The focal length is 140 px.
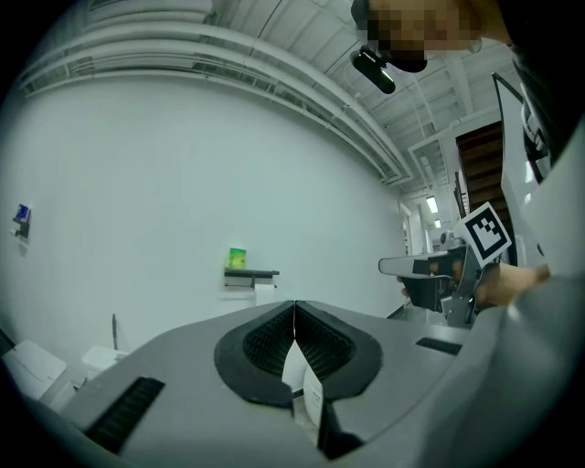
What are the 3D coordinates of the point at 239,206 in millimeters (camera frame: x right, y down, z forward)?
(-325, -167, 793)

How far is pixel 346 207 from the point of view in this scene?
1.37 meters

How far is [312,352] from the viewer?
80 millimetres

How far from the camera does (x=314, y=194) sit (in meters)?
1.15

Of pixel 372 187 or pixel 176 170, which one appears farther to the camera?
pixel 372 187

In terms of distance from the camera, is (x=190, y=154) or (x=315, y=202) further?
(x=315, y=202)

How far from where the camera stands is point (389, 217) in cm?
204.6

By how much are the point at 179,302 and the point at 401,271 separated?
0.87 meters

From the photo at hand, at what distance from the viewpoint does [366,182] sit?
174.4 cm

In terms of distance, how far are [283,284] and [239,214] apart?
1.729ft

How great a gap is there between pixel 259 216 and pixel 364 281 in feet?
4.17

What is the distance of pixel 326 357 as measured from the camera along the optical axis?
0.07 metres

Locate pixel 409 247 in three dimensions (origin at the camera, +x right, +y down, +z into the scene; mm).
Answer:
(2764, 324, 2712)

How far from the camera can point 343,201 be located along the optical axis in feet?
4.42

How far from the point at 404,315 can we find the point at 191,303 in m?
2.81

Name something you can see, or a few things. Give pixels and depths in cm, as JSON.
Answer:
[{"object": "small green pack", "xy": [237, 258], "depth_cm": 66.3}, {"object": "toilet paper holder", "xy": [250, 275], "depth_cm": 72.0}]

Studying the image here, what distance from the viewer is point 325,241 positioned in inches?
44.19
